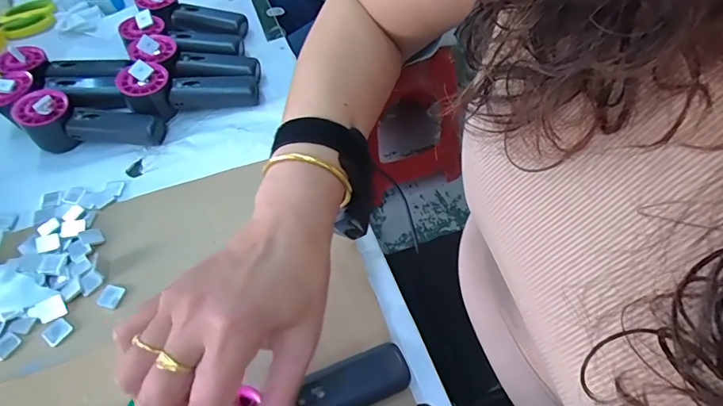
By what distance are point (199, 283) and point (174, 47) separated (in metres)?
0.424

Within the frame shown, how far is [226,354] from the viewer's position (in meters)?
0.225

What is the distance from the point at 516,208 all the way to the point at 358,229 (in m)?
0.157

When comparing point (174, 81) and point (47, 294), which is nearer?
point (47, 294)

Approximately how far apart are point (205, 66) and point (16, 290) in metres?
0.320

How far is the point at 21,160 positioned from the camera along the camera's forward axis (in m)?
0.540

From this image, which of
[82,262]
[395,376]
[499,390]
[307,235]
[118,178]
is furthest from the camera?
[118,178]

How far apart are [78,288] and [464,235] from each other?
36.3 cm

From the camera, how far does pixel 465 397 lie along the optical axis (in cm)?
42.2

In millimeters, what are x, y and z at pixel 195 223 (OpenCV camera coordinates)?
(-172, 21, 462)

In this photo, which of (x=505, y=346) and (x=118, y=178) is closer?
(x=505, y=346)

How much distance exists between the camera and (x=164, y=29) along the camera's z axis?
0.596 meters

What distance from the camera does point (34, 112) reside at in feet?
1.656

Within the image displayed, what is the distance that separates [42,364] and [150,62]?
355 millimetres

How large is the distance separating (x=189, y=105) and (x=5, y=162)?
231 mm

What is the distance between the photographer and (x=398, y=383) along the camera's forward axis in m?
0.333

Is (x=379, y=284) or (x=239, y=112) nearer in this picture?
(x=379, y=284)

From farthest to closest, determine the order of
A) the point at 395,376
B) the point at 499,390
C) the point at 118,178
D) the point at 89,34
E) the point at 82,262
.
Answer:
the point at 89,34
the point at 118,178
the point at 82,262
the point at 499,390
the point at 395,376

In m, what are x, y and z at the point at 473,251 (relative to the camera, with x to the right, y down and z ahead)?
(0.093, 0.040, 0.370)

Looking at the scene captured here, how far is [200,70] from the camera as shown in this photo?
0.557 metres

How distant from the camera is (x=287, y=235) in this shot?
26.9cm

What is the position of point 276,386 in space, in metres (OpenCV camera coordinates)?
(-0.049, 0.107, 0.259)

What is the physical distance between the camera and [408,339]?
38.1 centimetres
